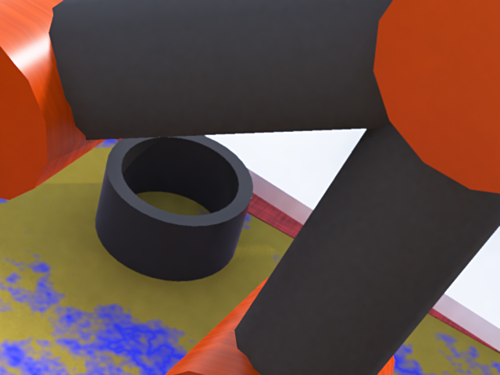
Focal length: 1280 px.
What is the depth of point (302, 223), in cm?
87.4
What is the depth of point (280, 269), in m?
0.55
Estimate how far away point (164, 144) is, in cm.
84.1
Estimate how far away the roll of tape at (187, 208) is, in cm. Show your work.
Actual size: about 9.2 cm
Edge pixels: (100, 190), (244, 220)
Apparent size = sqrt((244 - 100)^2 + (220 - 190)^2) = 147 px
Depth = focal length * actual size / apparent size = 1280 * 9.2 / 147 = 80.1 cm
